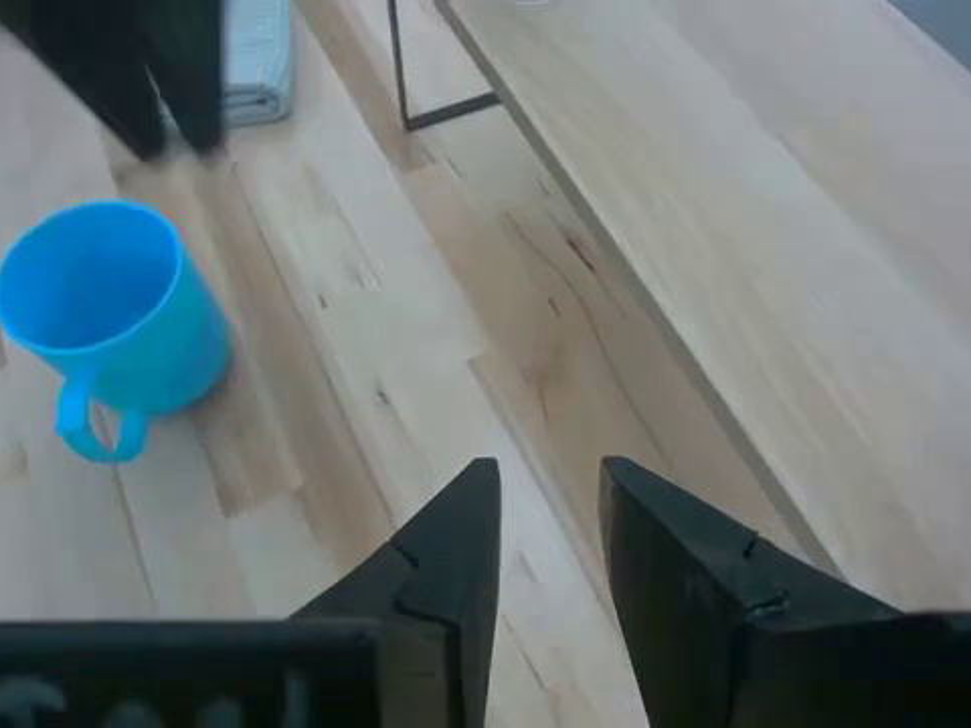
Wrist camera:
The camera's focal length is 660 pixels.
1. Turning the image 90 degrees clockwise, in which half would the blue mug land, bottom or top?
top
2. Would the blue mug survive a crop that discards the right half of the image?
yes
